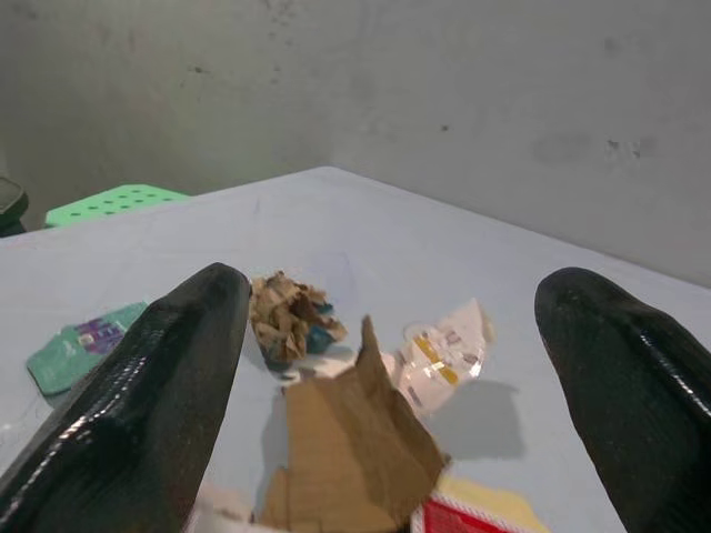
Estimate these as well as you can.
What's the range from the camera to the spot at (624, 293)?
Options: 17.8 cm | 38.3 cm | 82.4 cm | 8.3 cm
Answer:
8.3 cm
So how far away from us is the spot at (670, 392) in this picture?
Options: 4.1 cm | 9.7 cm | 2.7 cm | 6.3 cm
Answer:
6.3 cm
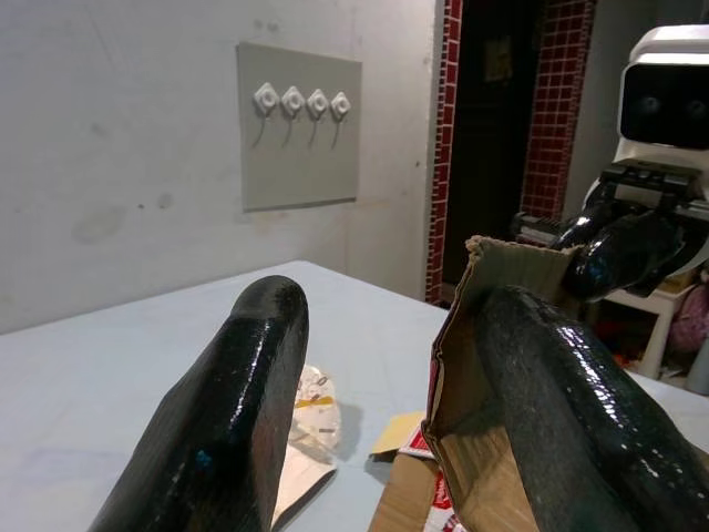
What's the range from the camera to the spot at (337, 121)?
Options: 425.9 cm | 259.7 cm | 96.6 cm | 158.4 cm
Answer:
96.6 cm
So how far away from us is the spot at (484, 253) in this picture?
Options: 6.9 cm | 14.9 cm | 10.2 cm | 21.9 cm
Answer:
10.2 cm
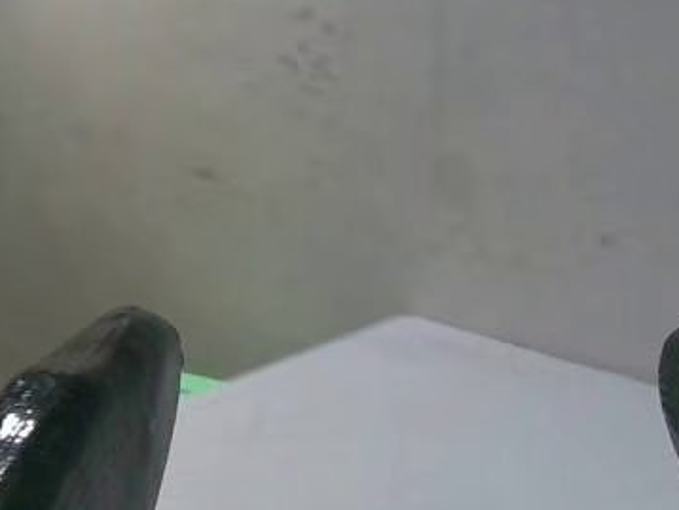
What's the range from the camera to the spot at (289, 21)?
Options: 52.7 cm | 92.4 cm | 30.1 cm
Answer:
92.4 cm
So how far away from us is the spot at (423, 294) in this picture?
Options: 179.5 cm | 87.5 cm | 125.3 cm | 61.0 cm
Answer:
87.5 cm
